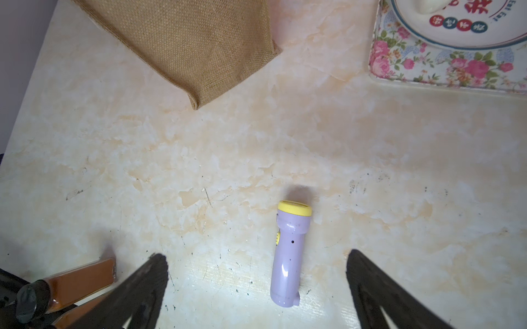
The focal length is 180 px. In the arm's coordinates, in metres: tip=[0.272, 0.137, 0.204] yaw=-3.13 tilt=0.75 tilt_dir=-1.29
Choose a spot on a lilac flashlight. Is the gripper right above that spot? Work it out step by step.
Lilac flashlight: pixel (293, 217)
Going straight down, the gripper lands at: (286, 230)
Offset right in the image: about 0.010 m
Offset up in the image: about 0.016 m
Image right, in the arm's axes = (cos(yaw), sin(yaw)) = (cos(-3.13), sin(-3.13)) = (-1.000, -0.012)
Image up, in the arm's axes = (-sin(yaw), cos(yaw)) = (0.012, -1.000)
Move = offset right * image right + offset up * image up = 0.010 * (-1.000, -0.012) + 0.016 * (0.012, -1.000) = (-0.010, -0.016) m
Goal = tip + move = (0.272, 0.137) + (-0.010, -0.016) = (0.262, 0.121) m
Distance to move = sqrt((-0.010)^2 + (-0.016)^2) = 0.019 m
Lined up (within 0.02 m)? 0.019 < 0.02, so yes
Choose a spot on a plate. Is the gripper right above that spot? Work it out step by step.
Plate: pixel (473, 24)
Going straight down, the gripper lands at: (286, 230)
Offset right in the image: about 0.268 m
Offset up in the image: about 0.261 m
Image right, in the arm's axes = (cos(yaw), sin(yaw)) = (cos(-3.13), sin(-3.13)) = (-1.000, -0.012)
Image up, in the arm's axes = (-sin(yaw), cos(yaw)) = (0.012, -1.000)
Move = offset right * image right + offset up * image up = 0.268 * (-1.000, -0.012) + 0.261 * (0.012, -1.000) = (-0.265, -0.264) m
Goal = tip + move = (0.272, 0.137) + (-0.265, -0.264) = (0.007, -0.127) m
Distance to move = sqrt((-0.265)^2 + (-0.264)^2) = 0.374 m
Lined up (within 0.02 m)? 0.374 >= 0.02, so no
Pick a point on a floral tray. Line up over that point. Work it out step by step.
Floral tray: pixel (405, 59)
Going straight down, the gripper lands at: (286, 230)
Offset right in the image: about 0.184 m
Offset up in the image: about 0.230 m
Image right, in the arm's axes = (cos(yaw), sin(yaw)) = (cos(-3.13), sin(-3.13)) = (-1.000, -0.012)
Image up, in the arm's axes = (-sin(yaw), cos(yaw)) = (0.012, -1.000)
Move = offset right * image right + offset up * image up = 0.184 * (-1.000, -0.012) + 0.230 * (0.012, -1.000) = (-0.181, -0.232) m
Goal = tip + move = (0.272, 0.137) + (-0.181, -0.232) = (0.091, -0.095) m
Distance to move = sqrt((-0.181)^2 + (-0.232)^2) = 0.294 m
Lined up before the move (within 0.02 m)? 0.294 >= 0.02, so no
